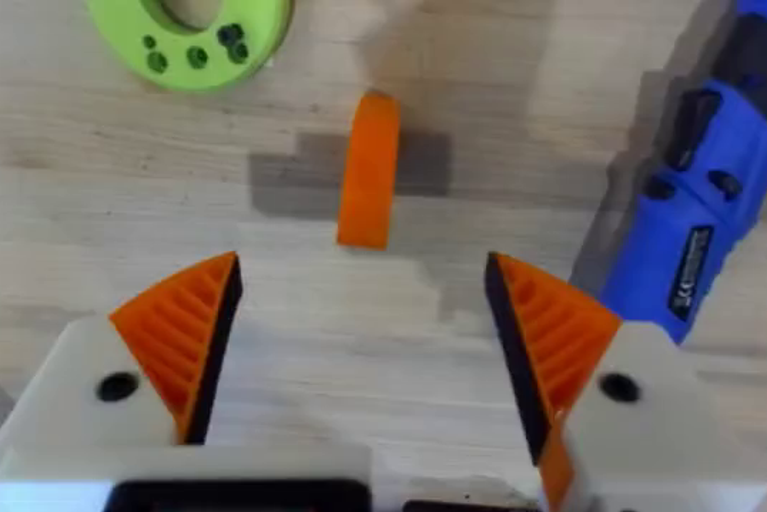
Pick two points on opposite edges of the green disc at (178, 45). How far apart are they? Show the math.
Physical size ≈ 7.4 cm
Endpoints: (113, 45), (277, 45)
Apparent size = 277 - 113 = 164 px
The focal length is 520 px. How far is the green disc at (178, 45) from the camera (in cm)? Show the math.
Depth = focal length * physical size / apparent size = 520 * 7.4 / 164 = 23.5 cm
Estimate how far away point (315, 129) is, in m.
0.267
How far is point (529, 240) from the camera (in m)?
0.290
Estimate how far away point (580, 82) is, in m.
0.250
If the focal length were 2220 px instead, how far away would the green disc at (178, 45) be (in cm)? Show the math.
Depth = focal length * physical size / apparent size = 2220 * 7.4 / 164 = 100.2 cm
